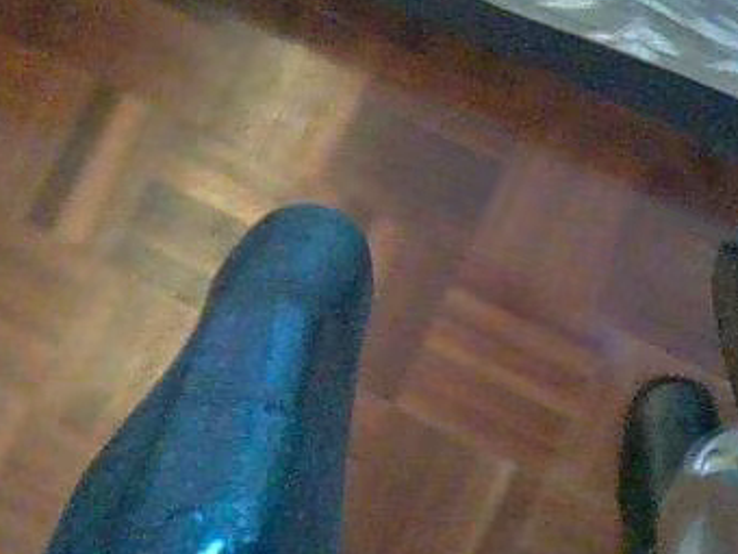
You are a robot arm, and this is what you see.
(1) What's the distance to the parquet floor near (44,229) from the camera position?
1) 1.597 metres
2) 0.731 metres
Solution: 2)
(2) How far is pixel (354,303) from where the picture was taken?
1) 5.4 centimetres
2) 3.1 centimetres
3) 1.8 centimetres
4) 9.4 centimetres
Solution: 4)
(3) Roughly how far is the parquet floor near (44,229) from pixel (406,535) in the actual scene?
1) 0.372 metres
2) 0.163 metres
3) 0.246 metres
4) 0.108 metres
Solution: 1)
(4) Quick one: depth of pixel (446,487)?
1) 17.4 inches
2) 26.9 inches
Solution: 2)
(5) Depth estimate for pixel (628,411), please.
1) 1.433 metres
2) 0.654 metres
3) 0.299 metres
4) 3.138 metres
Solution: 2)
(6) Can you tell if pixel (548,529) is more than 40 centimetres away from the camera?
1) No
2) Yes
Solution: 2)
